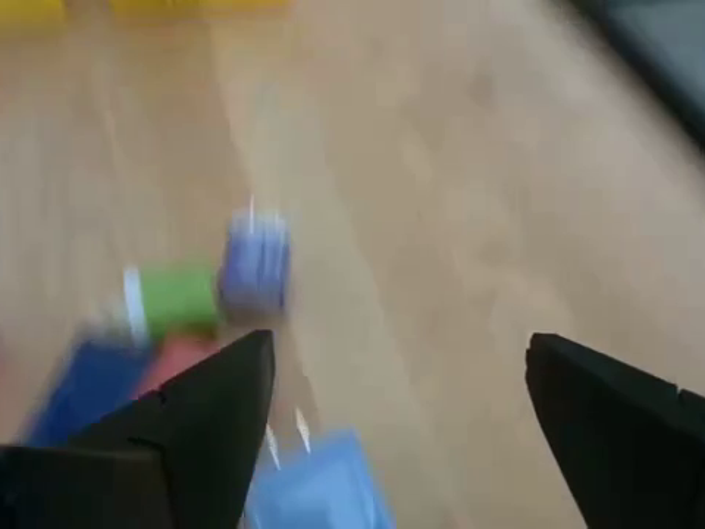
distance camera the surface at 218,52
Use cm. Number only. -> 30.8
Need depth of the surface at 658,318 from the camera. Use cm. Number only. -> 24.5
Quick check: how far is the surface at 658,318 from the surface at 218,52, in cm? Number only. -> 30.3
Please tell me the depth of the surface at 498,365 as seen from the camera. Use cm. Number only. -> 22.1
